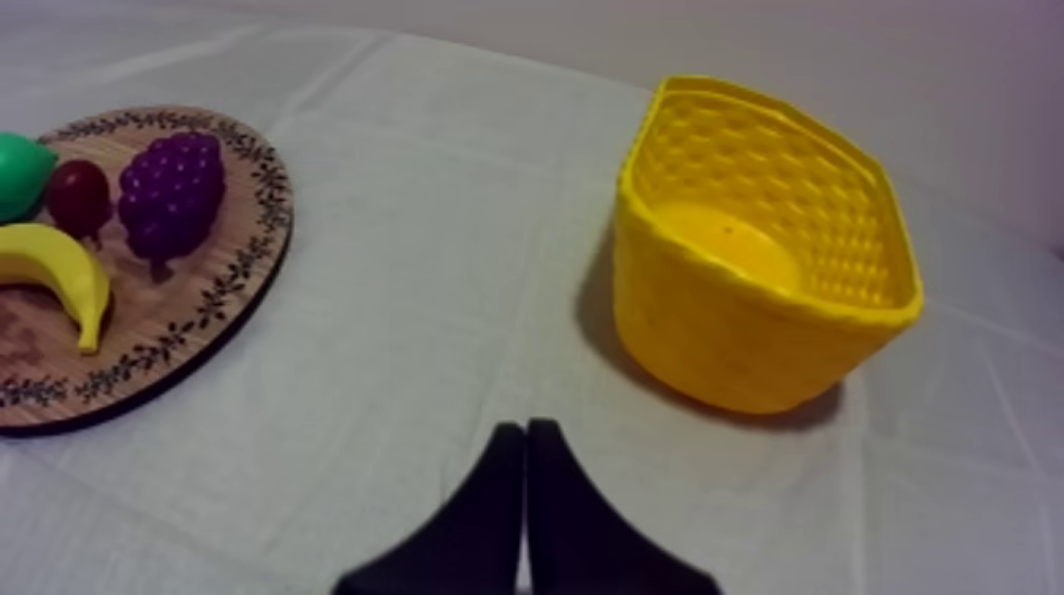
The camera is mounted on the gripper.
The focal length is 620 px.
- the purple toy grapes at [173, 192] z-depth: 309 millimetres
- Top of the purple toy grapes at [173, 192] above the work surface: 50 millimetres
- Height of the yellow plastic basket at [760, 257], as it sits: 106 millimetres
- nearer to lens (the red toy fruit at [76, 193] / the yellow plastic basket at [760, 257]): The red toy fruit
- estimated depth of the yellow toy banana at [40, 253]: 267 millimetres
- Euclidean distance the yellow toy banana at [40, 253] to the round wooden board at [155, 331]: 96 millimetres
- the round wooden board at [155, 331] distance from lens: 284 millimetres
